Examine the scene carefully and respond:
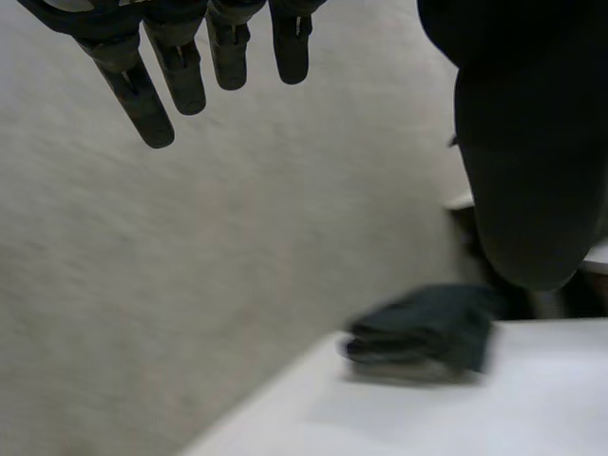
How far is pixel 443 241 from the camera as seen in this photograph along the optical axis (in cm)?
161.4

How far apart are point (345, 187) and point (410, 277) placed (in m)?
0.44

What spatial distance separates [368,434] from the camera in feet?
1.75

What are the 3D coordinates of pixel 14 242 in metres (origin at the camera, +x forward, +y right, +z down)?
(0.554, -0.435, 0.017)

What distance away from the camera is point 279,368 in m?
0.85

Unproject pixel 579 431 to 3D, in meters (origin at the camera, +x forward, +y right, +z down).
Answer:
(0.414, 0.306, 0.224)

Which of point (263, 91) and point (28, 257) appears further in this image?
point (263, 91)

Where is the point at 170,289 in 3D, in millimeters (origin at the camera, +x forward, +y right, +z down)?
(710, -257, 111)

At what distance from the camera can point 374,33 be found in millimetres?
1541

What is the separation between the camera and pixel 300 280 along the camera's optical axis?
3.156ft

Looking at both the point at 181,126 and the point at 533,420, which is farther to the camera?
the point at 181,126

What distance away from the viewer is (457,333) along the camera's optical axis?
558 mm

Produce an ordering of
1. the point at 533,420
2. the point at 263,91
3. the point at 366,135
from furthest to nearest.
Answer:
the point at 366,135
the point at 263,91
the point at 533,420

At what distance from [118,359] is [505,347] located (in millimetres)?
658

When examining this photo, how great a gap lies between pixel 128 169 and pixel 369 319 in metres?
0.52

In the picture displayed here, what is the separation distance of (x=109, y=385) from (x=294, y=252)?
504mm

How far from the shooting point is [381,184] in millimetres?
1337

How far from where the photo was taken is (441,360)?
1.846ft

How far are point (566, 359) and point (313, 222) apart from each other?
65.0cm

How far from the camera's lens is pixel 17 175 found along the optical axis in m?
0.57

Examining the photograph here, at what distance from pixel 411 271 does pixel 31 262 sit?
3.763ft

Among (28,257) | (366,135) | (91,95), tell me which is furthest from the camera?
(366,135)

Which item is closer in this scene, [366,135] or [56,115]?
[56,115]
